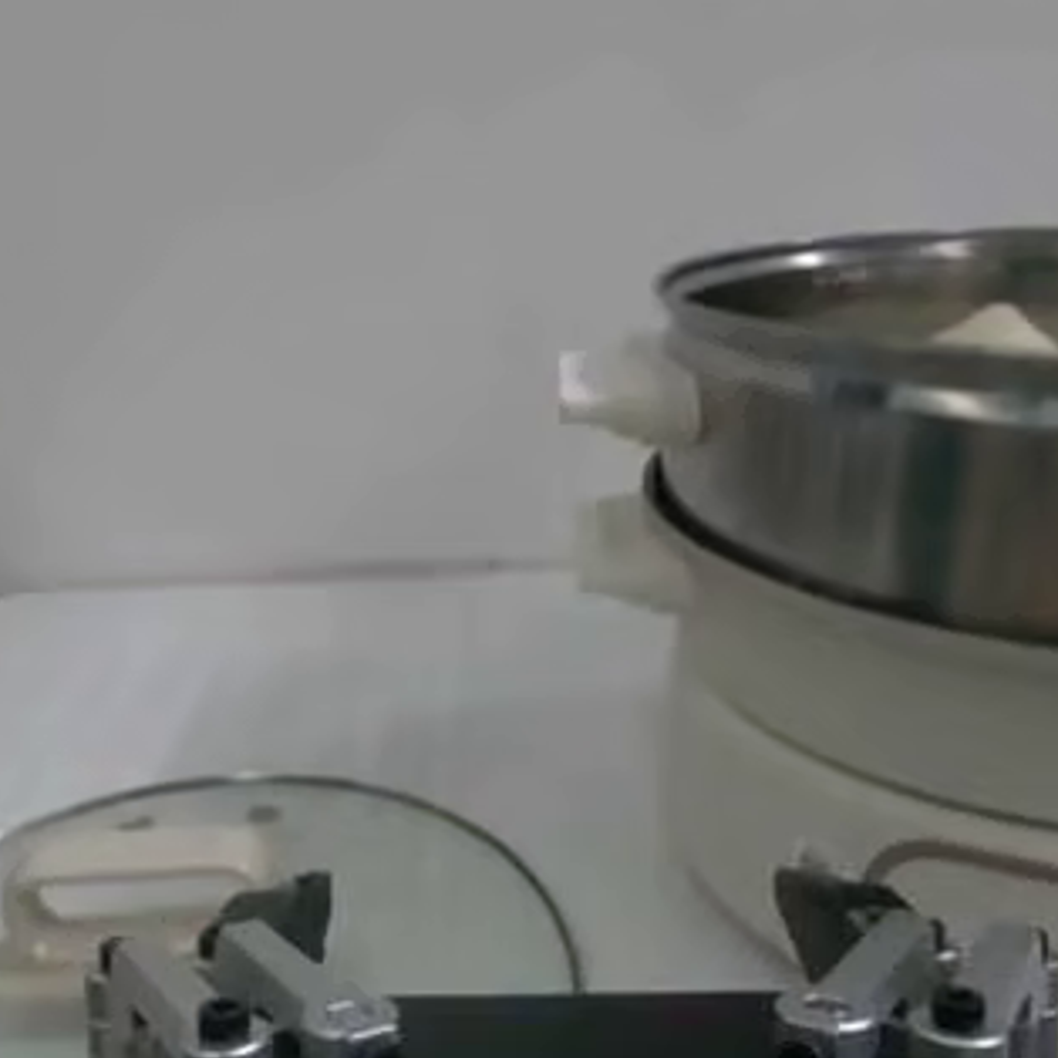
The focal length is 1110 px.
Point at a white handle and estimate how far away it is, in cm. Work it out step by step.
Pixel: (628, 392)
Opposite edges: (561, 390), (695, 390)
Apparent size = 695 - 561 = 134 px
Actual size ~ 4.4 cm
Distance from the camera = focal length * actual size / apparent size = 1110 * 4.4 / 134 = 36.4 cm
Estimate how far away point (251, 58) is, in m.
0.606
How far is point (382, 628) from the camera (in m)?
0.656
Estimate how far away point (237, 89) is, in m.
0.612
